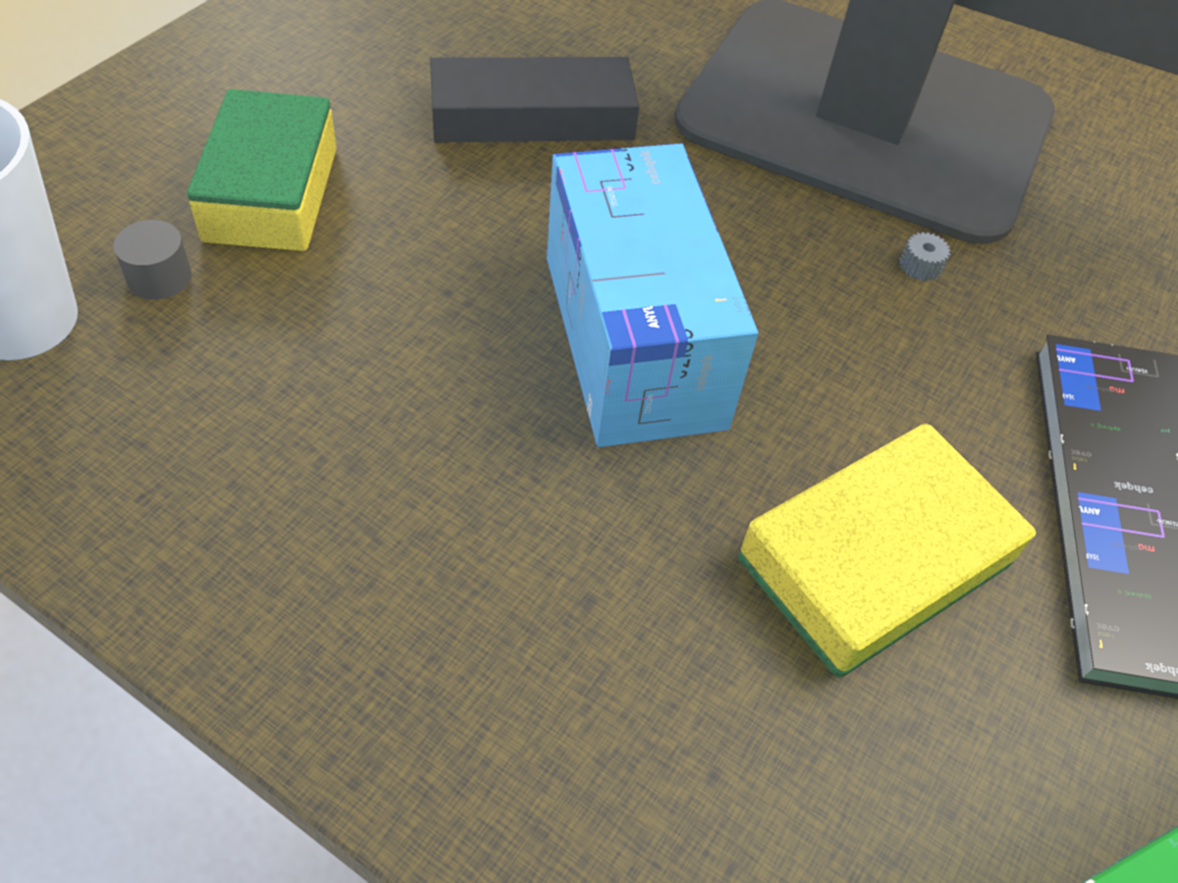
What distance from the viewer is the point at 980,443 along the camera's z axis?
0.555m

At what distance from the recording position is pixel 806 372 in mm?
575

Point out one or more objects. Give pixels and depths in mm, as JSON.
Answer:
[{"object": "box", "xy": [646, 294], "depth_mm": 496}, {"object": "gear", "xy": [925, 256], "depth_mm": 613}]

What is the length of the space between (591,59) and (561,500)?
1.032 ft

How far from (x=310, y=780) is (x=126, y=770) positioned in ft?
2.729

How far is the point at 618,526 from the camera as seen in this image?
1.674ft

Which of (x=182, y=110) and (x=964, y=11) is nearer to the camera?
(x=182, y=110)

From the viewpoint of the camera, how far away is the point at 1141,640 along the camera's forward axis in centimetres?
47.8

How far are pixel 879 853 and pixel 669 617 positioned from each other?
12.8 cm

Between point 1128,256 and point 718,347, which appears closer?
point 718,347

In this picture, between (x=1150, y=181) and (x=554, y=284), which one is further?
(x=1150, y=181)

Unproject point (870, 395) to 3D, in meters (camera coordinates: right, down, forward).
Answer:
(0.148, -0.024, 0.569)

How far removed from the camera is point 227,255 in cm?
59.4

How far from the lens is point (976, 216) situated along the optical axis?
2.113 ft

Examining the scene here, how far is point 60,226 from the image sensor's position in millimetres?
598

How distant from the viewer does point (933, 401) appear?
1.869ft

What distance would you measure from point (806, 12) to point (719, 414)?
374mm

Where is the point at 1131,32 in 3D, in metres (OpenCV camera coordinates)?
(0.298, -0.224, 0.595)
